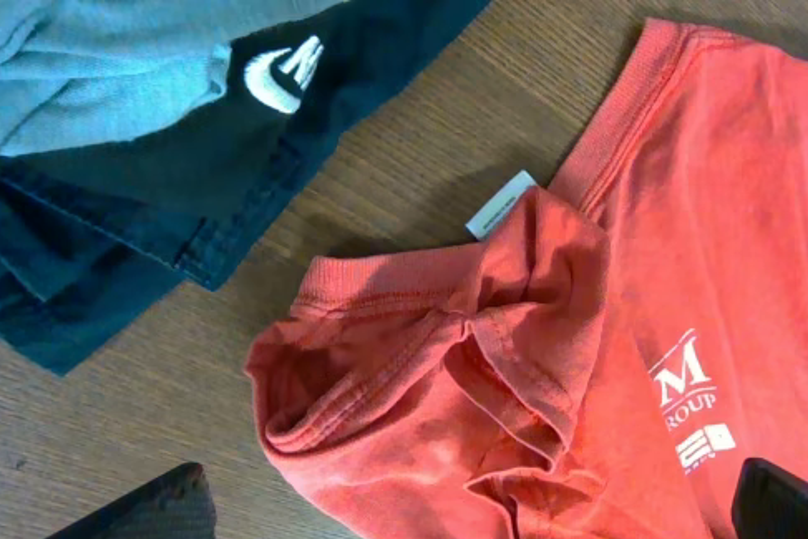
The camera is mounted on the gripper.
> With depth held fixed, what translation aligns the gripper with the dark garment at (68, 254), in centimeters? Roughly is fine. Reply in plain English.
Move 12 cm left and 2 cm up.
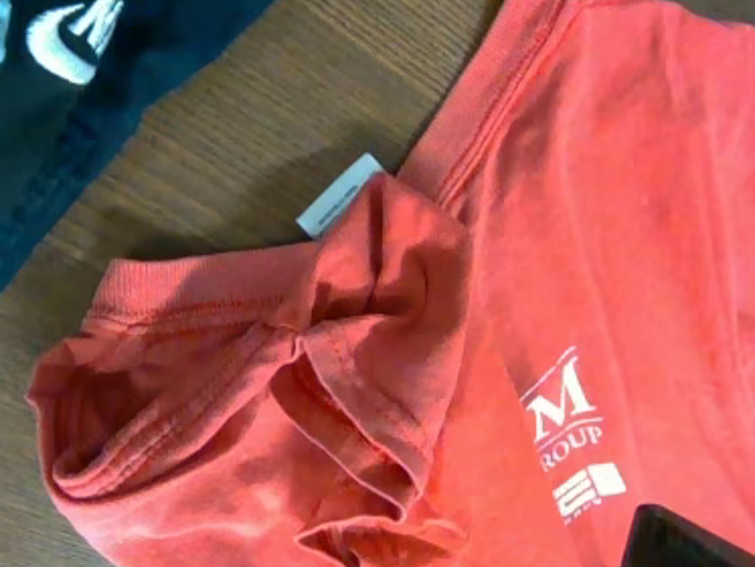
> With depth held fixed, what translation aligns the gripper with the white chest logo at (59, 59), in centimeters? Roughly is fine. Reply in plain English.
Move 6 cm left and 6 cm up.
